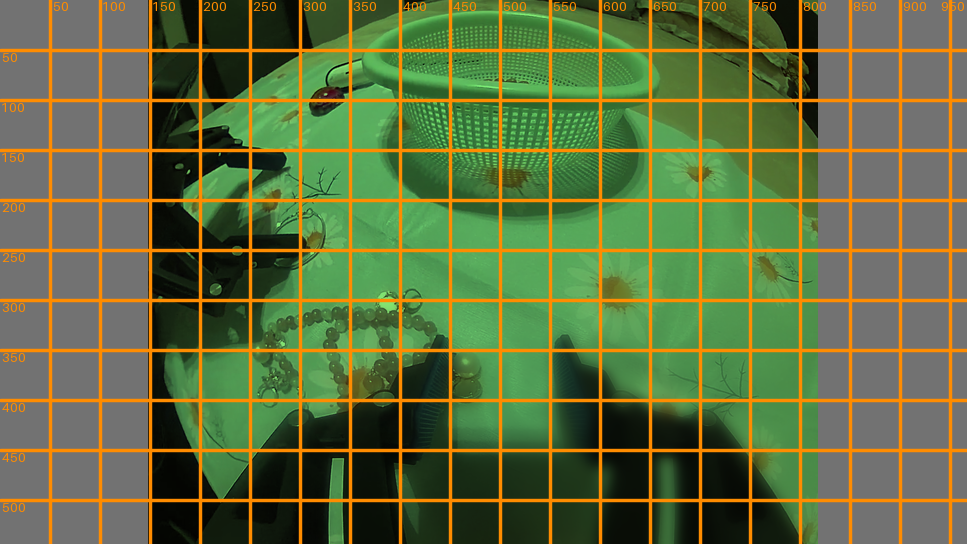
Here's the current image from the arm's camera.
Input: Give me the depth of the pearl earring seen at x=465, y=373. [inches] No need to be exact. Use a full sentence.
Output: Judging by eye, the pearl earring seen at x=465, y=373 is 5 in from the camera.
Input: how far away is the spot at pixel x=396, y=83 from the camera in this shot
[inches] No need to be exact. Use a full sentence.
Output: The spot at pixel x=396, y=83 lies at roughly 5 in from the camera.
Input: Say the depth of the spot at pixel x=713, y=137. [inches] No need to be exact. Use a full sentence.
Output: The depth of the spot at pixel x=713, y=137 is 9 in.
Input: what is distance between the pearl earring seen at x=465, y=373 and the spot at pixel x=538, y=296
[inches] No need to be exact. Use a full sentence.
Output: A string stretched from the pearl earring seen at x=465, y=373 to the spot at pixel x=538, y=296 would measure 2 in.
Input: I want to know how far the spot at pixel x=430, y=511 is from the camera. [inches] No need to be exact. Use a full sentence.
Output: Measured from the camera, the spot at pixel x=430, y=511 is 4 in away.
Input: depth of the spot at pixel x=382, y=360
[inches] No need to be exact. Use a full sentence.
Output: The spot at pixel x=382, y=360 has a depth from the camera of 5 in.
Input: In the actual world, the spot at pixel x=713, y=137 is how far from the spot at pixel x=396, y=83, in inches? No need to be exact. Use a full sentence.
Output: The straight-line distance between the spot at pixel x=713, y=137 and the spot at pixel x=396, y=83 is 13 in.
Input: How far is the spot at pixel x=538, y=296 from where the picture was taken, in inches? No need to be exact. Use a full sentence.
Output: The distance between the camera and the spot at pixel x=538, y=296 comes out to 6 in.
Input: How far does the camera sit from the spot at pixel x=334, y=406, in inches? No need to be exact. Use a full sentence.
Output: From the lens, the spot at pixel x=334, y=406 is about 5 in away.
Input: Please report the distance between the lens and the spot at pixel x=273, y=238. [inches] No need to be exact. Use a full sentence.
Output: The distance from the camera to the spot at pixel x=273, y=238 is 6 in.
